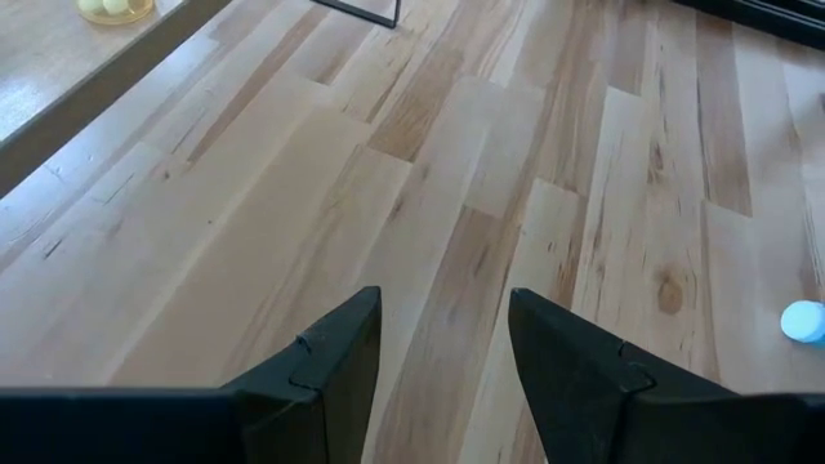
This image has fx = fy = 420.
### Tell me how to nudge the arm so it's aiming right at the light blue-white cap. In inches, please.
right by 9.5 and down by 3.4

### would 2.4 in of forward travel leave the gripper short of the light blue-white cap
yes

